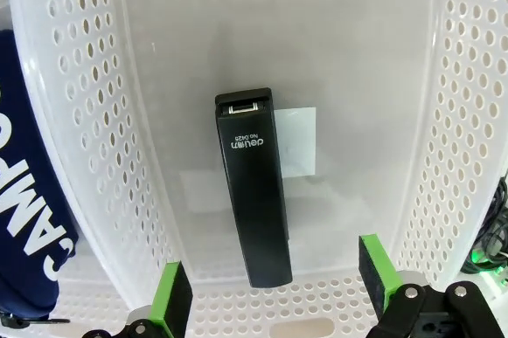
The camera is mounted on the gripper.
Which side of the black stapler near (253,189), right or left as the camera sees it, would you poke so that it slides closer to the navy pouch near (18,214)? right
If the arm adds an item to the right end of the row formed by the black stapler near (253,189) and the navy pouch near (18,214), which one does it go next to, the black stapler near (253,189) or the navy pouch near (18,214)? the black stapler
